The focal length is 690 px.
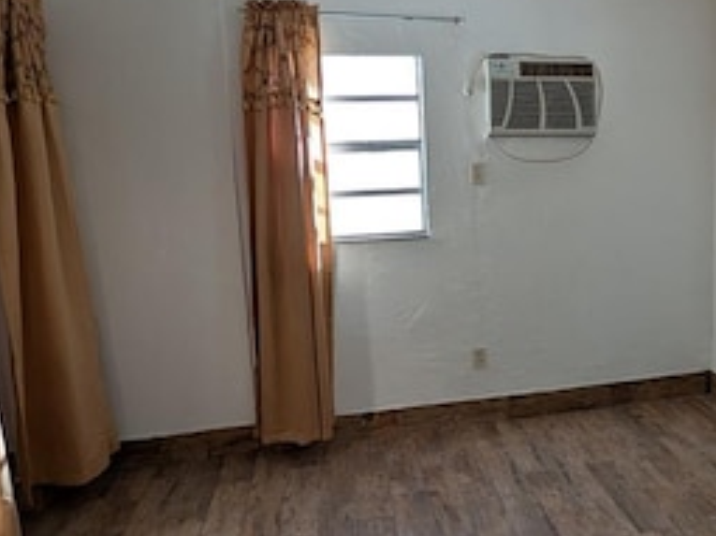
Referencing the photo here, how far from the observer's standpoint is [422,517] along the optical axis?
8.86 feet

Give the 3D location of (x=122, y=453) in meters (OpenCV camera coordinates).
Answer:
(-0.99, 0.82, 3.48)

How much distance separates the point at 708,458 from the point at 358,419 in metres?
1.67

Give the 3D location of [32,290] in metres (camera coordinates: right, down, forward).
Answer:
(-1.18, 0.07, 3.02)

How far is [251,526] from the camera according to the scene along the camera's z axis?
2.81 m

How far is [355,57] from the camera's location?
128 inches

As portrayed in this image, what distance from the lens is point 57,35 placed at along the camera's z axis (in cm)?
318

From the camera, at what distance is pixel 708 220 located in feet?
11.2

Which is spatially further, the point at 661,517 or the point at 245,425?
the point at 245,425

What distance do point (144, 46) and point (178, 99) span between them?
0.25 meters

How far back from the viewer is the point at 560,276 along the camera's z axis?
3444 millimetres

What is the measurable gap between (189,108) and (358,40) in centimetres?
79

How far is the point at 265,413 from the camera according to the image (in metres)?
3.35

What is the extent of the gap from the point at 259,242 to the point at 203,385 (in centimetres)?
74

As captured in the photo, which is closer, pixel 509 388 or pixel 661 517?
pixel 661 517

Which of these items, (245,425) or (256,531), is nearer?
(256,531)

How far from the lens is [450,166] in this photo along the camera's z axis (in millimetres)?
3317

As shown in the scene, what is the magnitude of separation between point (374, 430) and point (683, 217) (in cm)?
196

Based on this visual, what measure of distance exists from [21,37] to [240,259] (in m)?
1.17

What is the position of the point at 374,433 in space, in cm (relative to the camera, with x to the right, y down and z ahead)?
(12, 81, 350)

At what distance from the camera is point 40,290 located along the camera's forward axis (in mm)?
3015
